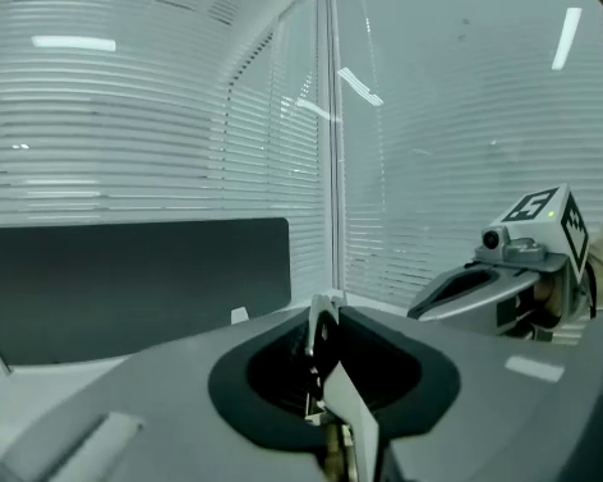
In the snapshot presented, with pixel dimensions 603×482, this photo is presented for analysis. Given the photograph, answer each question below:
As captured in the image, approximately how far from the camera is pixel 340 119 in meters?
0.570

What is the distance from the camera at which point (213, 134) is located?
392mm

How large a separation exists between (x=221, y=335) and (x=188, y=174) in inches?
15.72

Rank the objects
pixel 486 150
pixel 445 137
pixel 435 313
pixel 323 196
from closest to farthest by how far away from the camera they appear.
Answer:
1. pixel 435 313
2. pixel 486 150
3. pixel 445 137
4. pixel 323 196

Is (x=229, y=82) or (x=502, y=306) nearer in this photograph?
(x=502, y=306)

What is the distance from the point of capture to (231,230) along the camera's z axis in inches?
16.05

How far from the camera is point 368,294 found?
1.941ft

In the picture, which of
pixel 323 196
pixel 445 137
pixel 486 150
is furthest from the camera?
pixel 323 196

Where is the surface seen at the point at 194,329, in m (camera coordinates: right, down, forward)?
(-0.221, 0.183, 0.371)

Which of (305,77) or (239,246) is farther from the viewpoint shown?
(305,77)

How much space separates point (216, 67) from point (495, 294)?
63.0 centimetres

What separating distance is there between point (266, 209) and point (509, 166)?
1.966 ft

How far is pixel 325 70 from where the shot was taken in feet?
1.795

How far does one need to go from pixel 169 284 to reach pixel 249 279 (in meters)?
0.167

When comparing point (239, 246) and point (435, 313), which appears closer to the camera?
point (435, 313)

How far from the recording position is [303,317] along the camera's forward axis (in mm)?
98

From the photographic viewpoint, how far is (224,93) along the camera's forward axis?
0.385 meters

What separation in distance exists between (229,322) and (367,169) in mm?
549

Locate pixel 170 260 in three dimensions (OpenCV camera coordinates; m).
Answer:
(-0.244, 0.040, 0.336)

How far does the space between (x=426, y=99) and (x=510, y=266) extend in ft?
1.649

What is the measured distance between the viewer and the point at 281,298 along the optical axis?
50.0 cm

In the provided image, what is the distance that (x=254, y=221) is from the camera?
0.439 metres

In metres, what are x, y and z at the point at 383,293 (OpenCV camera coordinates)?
(0.248, 0.167, 0.554)
